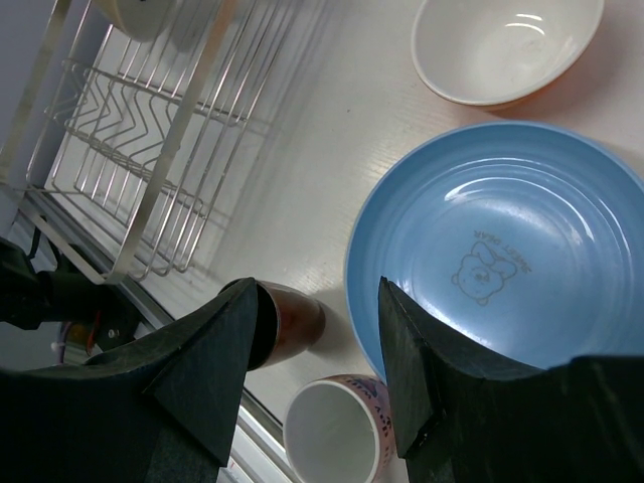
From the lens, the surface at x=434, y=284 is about 289 mm away.
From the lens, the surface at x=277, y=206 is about 398 mm away.
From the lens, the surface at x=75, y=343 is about 521 mm away.
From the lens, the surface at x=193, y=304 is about 437 mm away.
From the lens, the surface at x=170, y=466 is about 75 mm away.
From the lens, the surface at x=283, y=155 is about 404 mm away.
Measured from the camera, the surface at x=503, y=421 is 47 mm away.
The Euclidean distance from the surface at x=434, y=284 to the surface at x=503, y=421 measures 248 mm.
